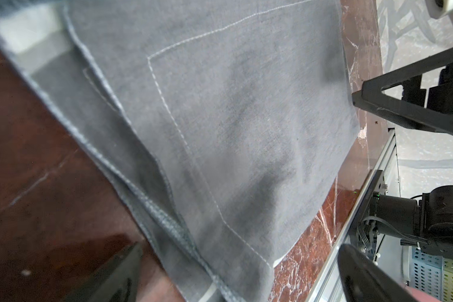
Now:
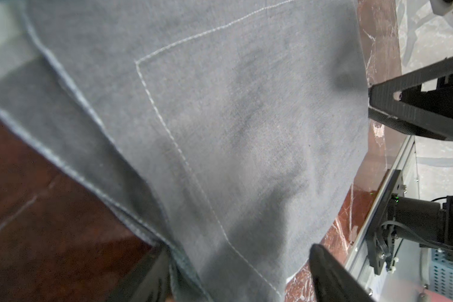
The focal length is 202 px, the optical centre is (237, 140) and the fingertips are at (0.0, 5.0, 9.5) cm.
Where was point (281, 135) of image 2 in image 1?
[271, 128]
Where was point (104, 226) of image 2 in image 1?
[106, 205]
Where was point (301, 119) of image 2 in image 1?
[290, 115]
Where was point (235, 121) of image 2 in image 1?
[230, 113]
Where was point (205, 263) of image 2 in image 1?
[203, 237]
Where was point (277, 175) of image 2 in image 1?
[267, 163]
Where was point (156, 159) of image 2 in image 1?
[163, 142]
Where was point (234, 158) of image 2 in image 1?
[229, 146]
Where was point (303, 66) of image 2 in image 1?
[291, 67]
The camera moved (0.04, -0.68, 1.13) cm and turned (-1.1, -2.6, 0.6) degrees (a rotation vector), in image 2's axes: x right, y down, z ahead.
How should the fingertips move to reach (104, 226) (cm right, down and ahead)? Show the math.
Match in image 1: (106, 205)
Lens distortion: small
Corrected for the turn = (106, 205) rotated by (1.1, 2.6, -0.6) degrees = (120, 200)
Parallax in y = 200 - 226 = -26 px
Pixels from centre = 200 - 140 = 60 px
Depth = (focal length * move down - pixels from centre * move ahead) / parallax = (202 * (-0.68) - 60 * 1.13) / (-26) = (-137.36 - 67.8) / (-26) = -205.16 / (-26) = 7.9 cm
Right of the camera ≈ -5.2 cm
Down from the camera ≈ 3.1 cm
Offset = (right, down, depth) - fingertips = (-5.2, 3.1, 7.9) - (0.0, 5.0, 9.5) = (-5.2, -1.9, -1.6) cm
Between the fingers? no
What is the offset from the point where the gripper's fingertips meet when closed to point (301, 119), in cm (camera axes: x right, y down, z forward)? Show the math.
Match in image 1: (290, 115)
Lens distortion: small
Corrected for the turn = (290, 115) rotated by (1.1, 2.6, -0.6) degrees = (300, 110)
Parallax in y = 110 - 119 = -9 px, too small to triangulate
Depth by eye ≈ 13.4 cm
Right of the camera = (x - centre x) * depth / focal length = (301 - 237) * 13.4 / 202 = 4.2 cm
Down from the camera = (y - centre y) * depth / focal length = (119 - 140) * 13.4 / 202 = -1.4 cm
Offset = (right, down, depth) - fingertips = (4.2, -1.4, 13.4) - (0.0, 5.0, 9.5) = (4.2, -6.4, 3.9) cm
Between the fingers? no
